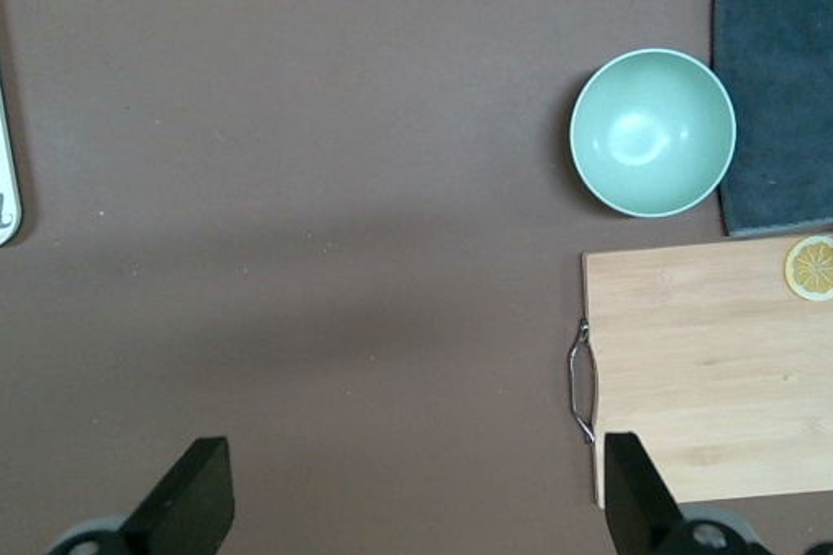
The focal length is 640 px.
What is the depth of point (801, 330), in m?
0.561
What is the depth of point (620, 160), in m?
0.547
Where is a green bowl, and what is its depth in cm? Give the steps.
Location: (651, 120)
Endpoints: (653, 50), (653, 215)
Apparent size = 215 − 50 = 165 px
True size ≈ 13.3 cm
Distance from the camera = focal length × true size / apparent size = 640 × 13.3 / 165 = 51.6 cm
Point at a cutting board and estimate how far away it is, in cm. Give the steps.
Location: (728, 370)
Endpoints: (765, 238), (779, 493)
Apparent size = √((779 − 765)² + (493 − 238)²) = 255 px
True size ≈ 23.6 cm
Distance from the camera = focal length × true size / apparent size = 640 × 23.6 / 255 = 59.2 cm
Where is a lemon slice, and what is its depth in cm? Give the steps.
Location: (815, 263)
Endpoints: (817, 237), (817, 299)
Apparent size = 299 − 237 = 62 px
True size ≈ 5.5 cm
Distance from the camera = focal length × true size / apparent size = 640 × 5.5 / 62 = 56.8 cm
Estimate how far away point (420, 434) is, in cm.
57.6
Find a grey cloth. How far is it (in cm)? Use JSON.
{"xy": [782, 22], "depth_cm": 54.2}
